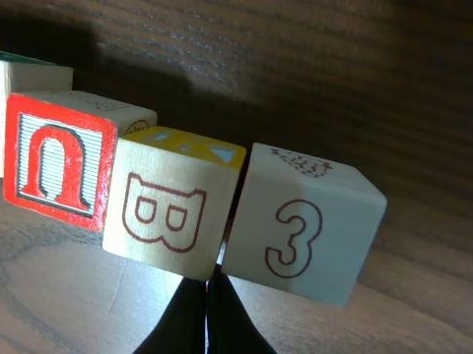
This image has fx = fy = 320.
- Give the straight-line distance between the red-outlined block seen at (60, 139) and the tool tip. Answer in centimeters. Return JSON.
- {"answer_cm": 5.8}
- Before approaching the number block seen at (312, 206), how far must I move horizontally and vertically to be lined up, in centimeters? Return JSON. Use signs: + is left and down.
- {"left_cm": -2.5, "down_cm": -3.6}
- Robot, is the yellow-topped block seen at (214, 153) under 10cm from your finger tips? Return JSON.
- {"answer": true}
